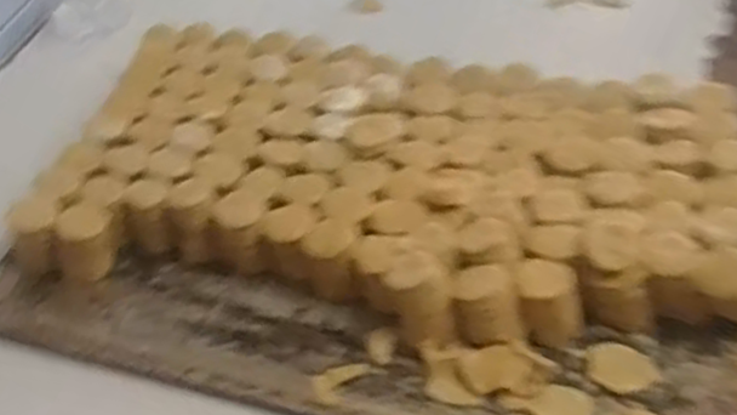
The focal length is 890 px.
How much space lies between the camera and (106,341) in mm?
513

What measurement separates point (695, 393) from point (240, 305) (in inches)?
9.84

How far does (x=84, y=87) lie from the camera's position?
0.728 meters

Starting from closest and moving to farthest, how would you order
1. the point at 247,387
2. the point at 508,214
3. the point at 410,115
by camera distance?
1. the point at 247,387
2. the point at 508,214
3. the point at 410,115

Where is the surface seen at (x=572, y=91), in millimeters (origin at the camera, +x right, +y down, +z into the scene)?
(137, -81, 662)

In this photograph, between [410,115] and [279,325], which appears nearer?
[279,325]

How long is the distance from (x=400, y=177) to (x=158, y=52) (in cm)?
23.0

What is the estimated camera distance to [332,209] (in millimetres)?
564

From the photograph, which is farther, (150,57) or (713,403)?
(150,57)

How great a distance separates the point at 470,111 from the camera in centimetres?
65.2

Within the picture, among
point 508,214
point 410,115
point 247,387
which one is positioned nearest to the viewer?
point 247,387

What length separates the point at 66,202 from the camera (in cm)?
55.1

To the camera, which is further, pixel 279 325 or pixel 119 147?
pixel 119 147

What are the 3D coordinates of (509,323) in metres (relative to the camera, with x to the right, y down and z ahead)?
(0.075, 0.064, 0.523)

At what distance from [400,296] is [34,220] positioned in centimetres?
23.7

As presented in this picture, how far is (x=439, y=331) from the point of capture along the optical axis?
0.523m

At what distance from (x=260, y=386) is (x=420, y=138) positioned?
215 millimetres

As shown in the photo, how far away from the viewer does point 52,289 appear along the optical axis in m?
0.539

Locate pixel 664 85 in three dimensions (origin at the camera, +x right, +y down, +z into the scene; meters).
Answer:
(0.193, -0.082, 0.656)

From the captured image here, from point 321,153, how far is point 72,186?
0.168 meters

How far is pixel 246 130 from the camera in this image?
62.0cm

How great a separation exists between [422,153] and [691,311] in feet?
0.593

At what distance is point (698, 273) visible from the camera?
1.747 ft
